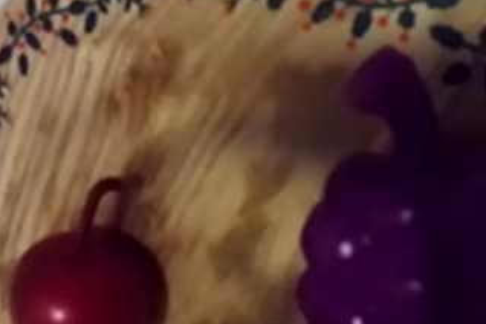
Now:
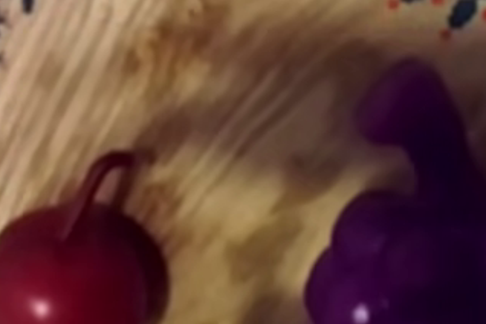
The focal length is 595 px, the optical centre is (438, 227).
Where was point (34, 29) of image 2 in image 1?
[31, 87]
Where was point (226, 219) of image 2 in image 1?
[206, 224]
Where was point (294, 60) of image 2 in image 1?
[238, 85]
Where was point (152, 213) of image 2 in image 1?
[145, 228]
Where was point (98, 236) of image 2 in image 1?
[100, 249]
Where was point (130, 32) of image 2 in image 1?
[108, 80]
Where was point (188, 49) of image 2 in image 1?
[156, 87]
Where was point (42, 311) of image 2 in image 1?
[58, 317]
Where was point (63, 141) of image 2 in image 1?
[66, 178]
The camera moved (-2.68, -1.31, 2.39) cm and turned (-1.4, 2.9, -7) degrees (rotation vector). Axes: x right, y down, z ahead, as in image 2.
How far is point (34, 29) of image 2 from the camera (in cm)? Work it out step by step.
In image 1: (31, 87)
Lens distortion: too large to triangulate
Depth ~ 13.6 cm
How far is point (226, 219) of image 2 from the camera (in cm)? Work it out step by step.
In image 1: (206, 224)
Lens distortion: too large to triangulate
Depth ~ 15.9 cm
